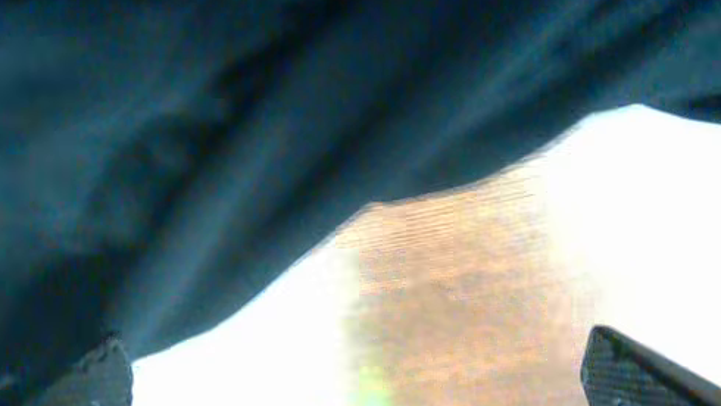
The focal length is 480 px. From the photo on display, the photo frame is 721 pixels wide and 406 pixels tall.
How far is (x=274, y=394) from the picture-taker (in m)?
0.22

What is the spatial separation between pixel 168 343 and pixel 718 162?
191 mm

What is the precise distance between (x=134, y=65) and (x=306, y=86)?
0.127ft

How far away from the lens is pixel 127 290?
157 millimetres

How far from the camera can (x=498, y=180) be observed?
0.445 ft

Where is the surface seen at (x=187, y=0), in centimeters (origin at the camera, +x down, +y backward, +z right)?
(-4.2, -9.8, -3.6)

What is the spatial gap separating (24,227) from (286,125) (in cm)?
9.0

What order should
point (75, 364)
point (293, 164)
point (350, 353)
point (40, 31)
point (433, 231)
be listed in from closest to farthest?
point (75, 364)
point (40, 31)
point (293, 164)
point (433, 231)
point (350, 353)

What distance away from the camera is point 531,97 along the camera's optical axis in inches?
4.60

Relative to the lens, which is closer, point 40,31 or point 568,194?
point 40,31

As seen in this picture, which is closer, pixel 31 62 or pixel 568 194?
pixel 31 62

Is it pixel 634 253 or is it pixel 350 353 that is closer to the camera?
pixel 634 253

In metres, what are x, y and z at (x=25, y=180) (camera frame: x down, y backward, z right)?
(-0.006, -0.130, -0.092)

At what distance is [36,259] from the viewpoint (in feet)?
0.50

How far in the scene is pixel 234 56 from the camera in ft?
0.35

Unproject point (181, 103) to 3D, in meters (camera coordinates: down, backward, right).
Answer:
(-0.024, -0.115, -0.043)

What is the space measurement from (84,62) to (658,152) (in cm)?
14.8

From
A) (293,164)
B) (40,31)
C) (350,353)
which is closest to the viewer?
(40,31)

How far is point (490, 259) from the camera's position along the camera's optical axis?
160mm

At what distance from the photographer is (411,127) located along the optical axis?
0.12 meters

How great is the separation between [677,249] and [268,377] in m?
0.17

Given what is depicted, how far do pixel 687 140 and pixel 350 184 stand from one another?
0.09 metres

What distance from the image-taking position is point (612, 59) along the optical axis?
110mm
